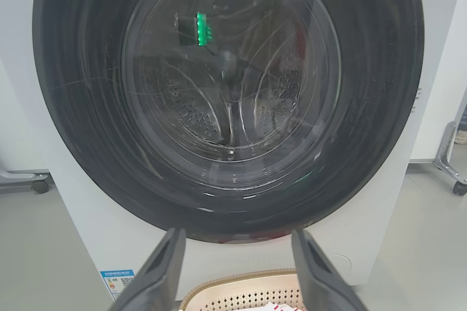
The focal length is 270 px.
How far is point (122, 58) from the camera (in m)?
0.325
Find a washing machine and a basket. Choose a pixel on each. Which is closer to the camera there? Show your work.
Washing machine: pixel (220, 110), depth: about 40.1 cm
Basket: pixel (240, 292), depth: about 49.1 cm
Comparison: 40.1 < 49.1
Answer: washing machine
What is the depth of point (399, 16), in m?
0.285
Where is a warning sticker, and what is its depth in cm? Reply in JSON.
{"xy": [118, 278], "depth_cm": 52.2}
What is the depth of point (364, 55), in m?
0.321
